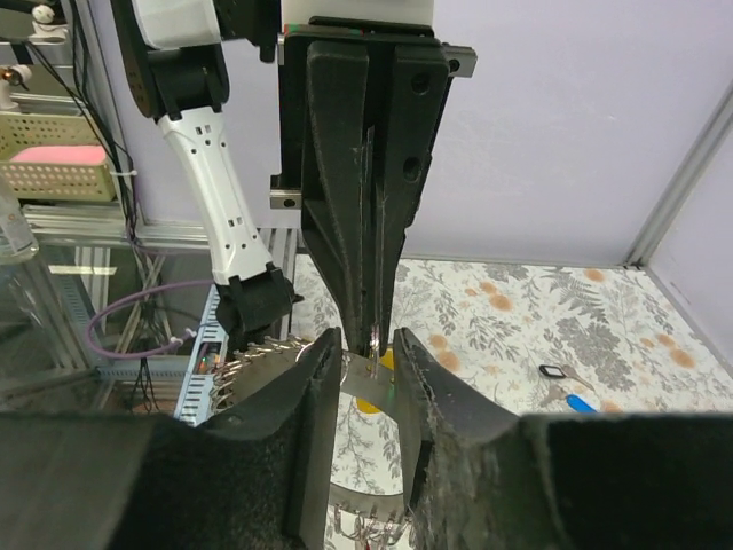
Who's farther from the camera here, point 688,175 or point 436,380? point 688,175
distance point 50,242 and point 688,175 1.159 metres
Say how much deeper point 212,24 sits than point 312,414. 0.269 metres
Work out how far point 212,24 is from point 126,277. 0.519 metres
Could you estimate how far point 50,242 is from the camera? 0.774 metres
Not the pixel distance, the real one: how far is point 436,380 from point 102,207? 0.943 metres
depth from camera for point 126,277 0.738 metres
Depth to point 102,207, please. 0.859 metres
